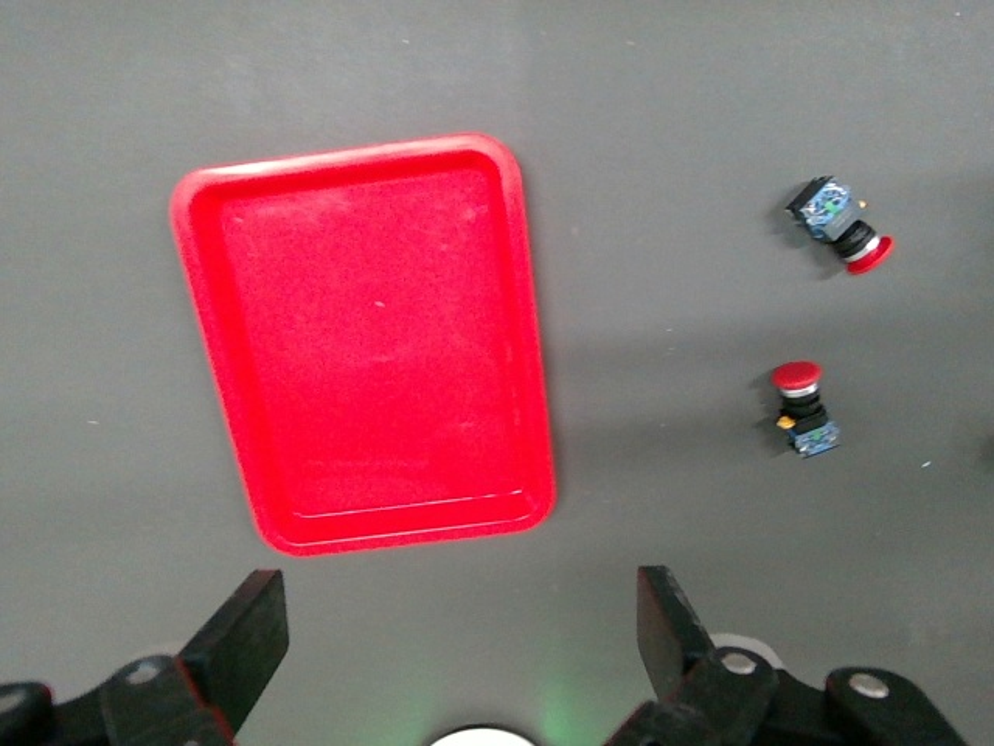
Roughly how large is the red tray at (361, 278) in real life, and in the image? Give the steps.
Actual size: about 33.2 cm
Opposite edges: (340, 150), (392, 545)
Size in pixels = sqrt((392 - 340)^2 + (545 - 150)^2) = 398 px
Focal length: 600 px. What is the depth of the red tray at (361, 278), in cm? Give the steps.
Depth = focal length * actual size / size in pixels = 600 * 33.2 / 398 = 50.1 cm
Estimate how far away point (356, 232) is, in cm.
48.1
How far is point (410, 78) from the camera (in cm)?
45.0
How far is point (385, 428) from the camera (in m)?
0.531
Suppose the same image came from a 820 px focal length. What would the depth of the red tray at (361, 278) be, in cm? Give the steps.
Depth = focal length * actual size / size in pixels = 820 * 33.2 / 398 = 68.4 cm
